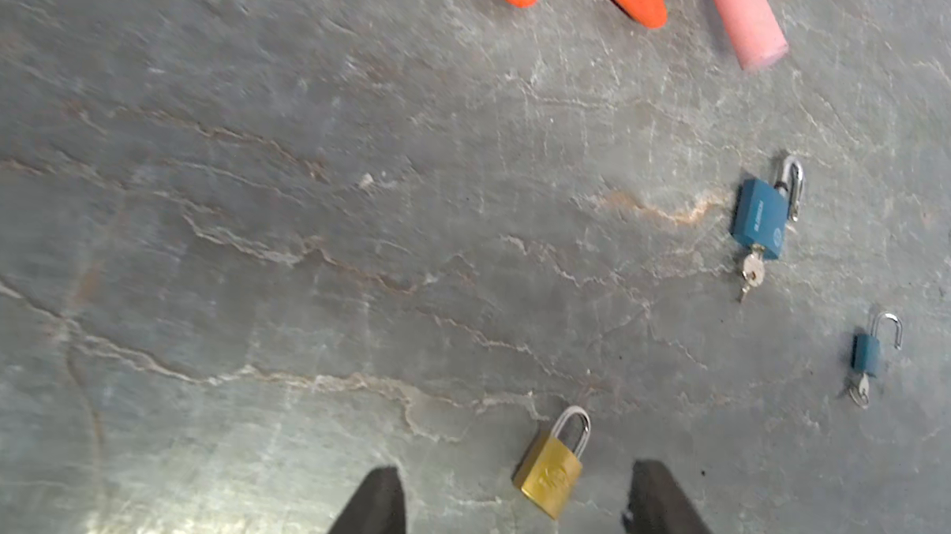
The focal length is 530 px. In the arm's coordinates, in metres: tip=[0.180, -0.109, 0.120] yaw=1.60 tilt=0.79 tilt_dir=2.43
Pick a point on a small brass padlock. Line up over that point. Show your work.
Small brass padlock: at (547, 474)
Going straight down, the gripper lands at: (320, 377)
Offset right in the image ≈ 0.091 m
Offset up in the image ≈ -0.047 m
Image right, in the arm's axes = (cos(yaw), sin(yaw)) = (cos(1.60), sin(1.60)) = (-0.029, 1.000)
Image up, in the arm's axes = (-sin(yaw), cos(yaw)) = (-1.000, -0.029)
Move = offset right · image right + offset up · image up = 0.091 · (-0.029, 1.000) + (-0.047) · (-1.000, -0.029) = (0.044, 0.092) m
New position = tip + move = (0.180, -0.109) + (0.044, 0.092) = (0.224, -0.017) m
Distance to move = √(0.044² + 0.092²) = 0.102 m
Lined up before the move (within 0.02 m)? 0.102 ≥ 0.02, so no
